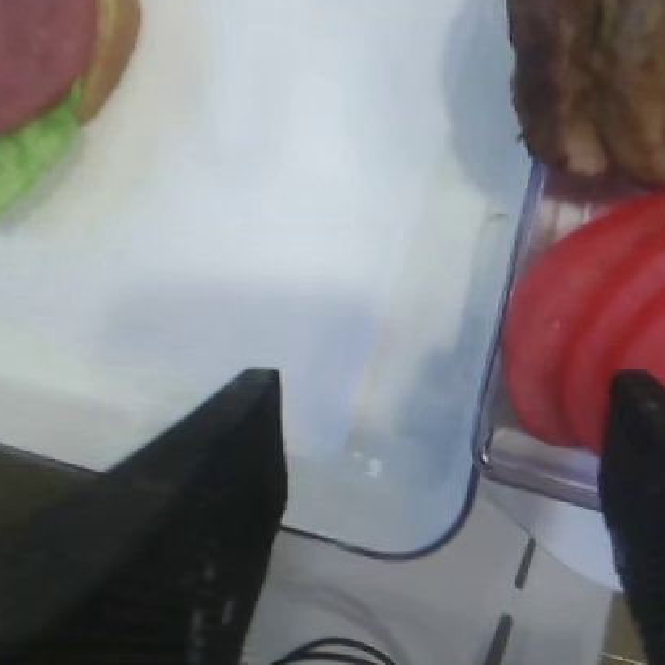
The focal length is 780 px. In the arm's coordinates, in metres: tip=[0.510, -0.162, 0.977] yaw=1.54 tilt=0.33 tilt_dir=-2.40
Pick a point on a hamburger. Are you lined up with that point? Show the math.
Hamburger: at (15, 50)
Spot straight below the gripper: (520, 314)
Gap right in the image ~ -0.167 m
Gap up in the image ~ 0.074 m
Image right, in the arm's axes = (cos(yaw), sin(yaw)) = (cos(1.54), sin(1.54)) = (0.031, 1.000)
Image up, in the arm's axes = (-sin(yaw), cos(yaw)) = (-1.000, 0.031)
Move = gap right * image right + gap up * image up = -0.167 * (0.031, 1.000) + 0.074 * (-1.000, 0.031) = (-0.079, -0.165) m
New position = tip + move = (0.510, -0.162) + (-0.079, -0.165) = (0.431, -0.327) m
Length of the move = sqrt((-0.079)**2 + (-0.165)**2) = 0.183 m
Lined up (within 0.02 m)? 0.183 >= 0.02, so no
